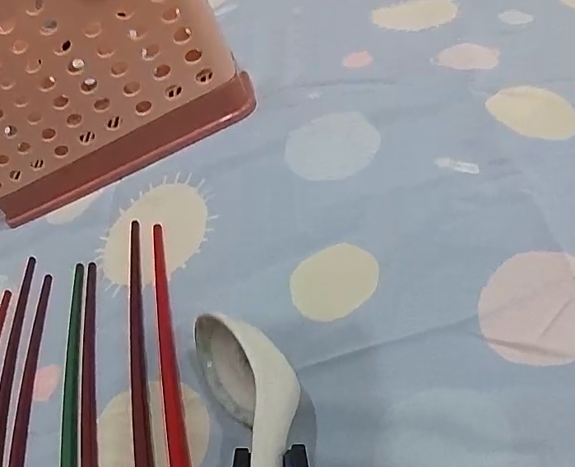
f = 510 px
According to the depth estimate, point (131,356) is 20 cm from the camera.
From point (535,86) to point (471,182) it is 9 cm.
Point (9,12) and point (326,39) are 20 cm apart.
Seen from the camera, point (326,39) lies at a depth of 34 cm.
